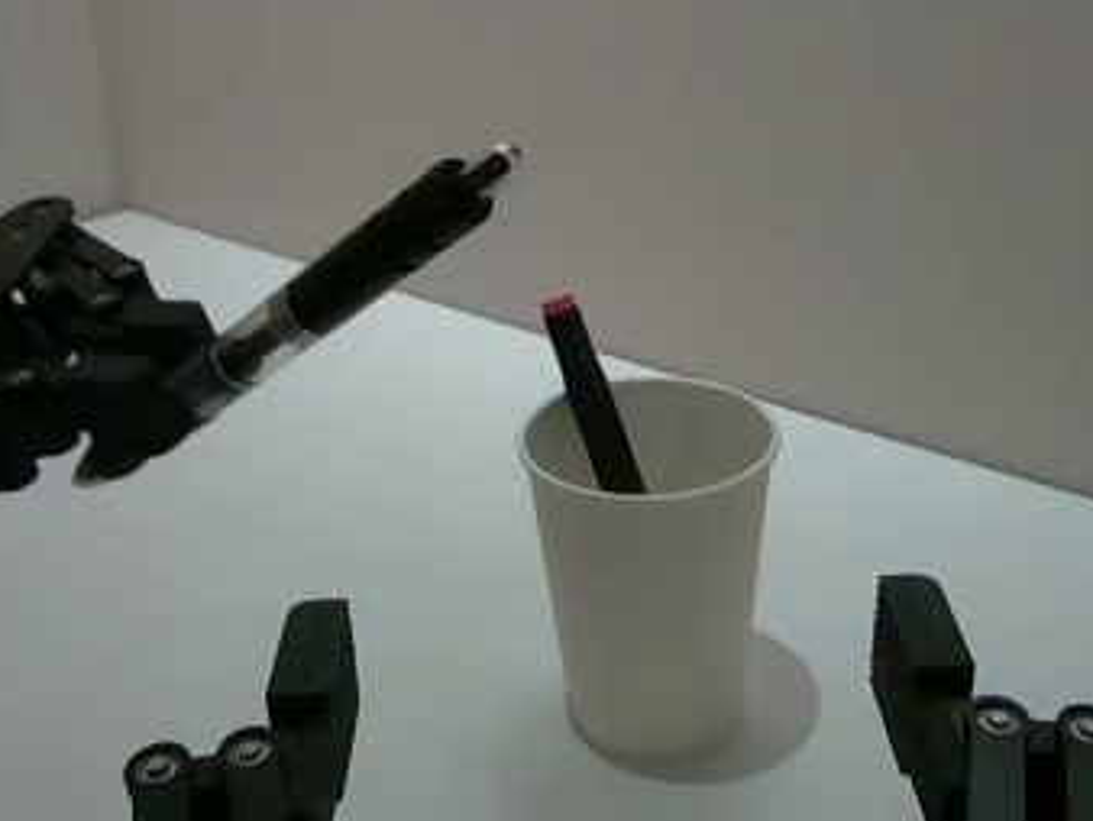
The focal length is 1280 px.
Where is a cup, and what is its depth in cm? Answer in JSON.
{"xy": [648, 573], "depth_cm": 40.3}
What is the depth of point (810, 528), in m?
0.58
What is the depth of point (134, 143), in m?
1.02
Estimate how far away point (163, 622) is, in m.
0.54
